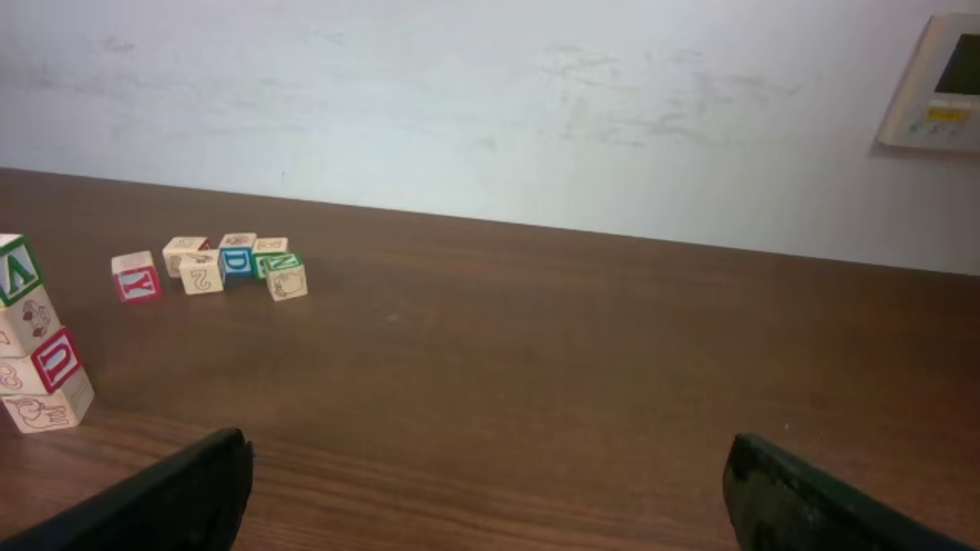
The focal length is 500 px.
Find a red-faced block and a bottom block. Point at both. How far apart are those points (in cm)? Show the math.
Red-faced block: pixel (133, 270), depth ≈ 42.1 cm
Bottom block: pixel (52, 412), depth ≈ 30.1 cm
Offset in the image plane ≈ 9.5 cm
Depth offset = 42.1 − 30.1 = 12.0 cm
Distance = √(offset in the image plane² + depth offset²) = √(9.5² + 12.0²) = 15.3 cm
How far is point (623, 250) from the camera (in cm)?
58.6
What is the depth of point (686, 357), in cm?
41.0
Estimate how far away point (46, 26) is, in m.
0.591
